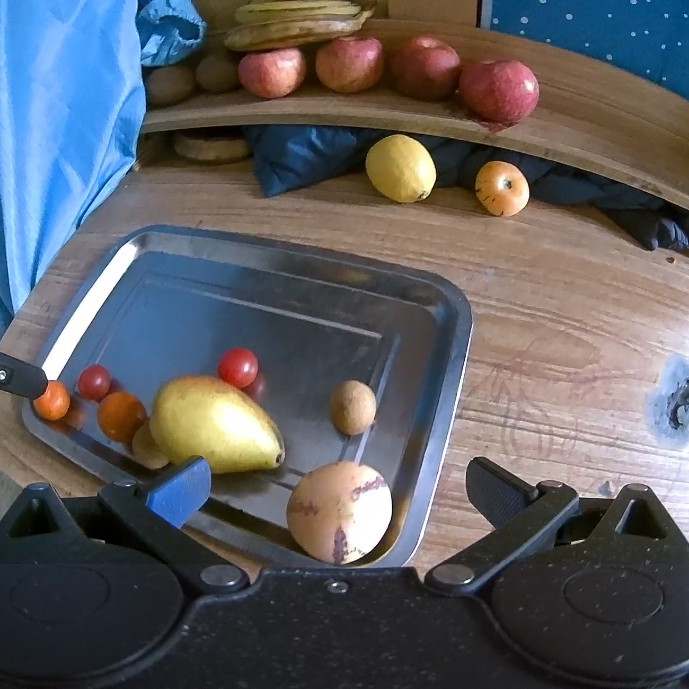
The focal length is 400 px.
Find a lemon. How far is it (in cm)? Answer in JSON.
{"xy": [401, 168], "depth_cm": 28.0}
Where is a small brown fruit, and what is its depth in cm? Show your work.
Pixel: (352, 407)
Edges: (353, 380), (353, 436)
Size in the image = 436 - 380 = 56 px
Actual size: about 3.0 cm
Distance from the camera = focal length * actual size / size in the image = 400 * 3.0 / 56 = 21.4 cm
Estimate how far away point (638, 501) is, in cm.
7.3
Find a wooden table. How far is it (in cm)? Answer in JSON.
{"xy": [572, 329], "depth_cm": 24.5}
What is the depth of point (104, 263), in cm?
29.3
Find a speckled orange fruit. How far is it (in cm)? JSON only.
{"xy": [502, 188], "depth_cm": 27.7}
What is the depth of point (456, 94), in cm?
29.5
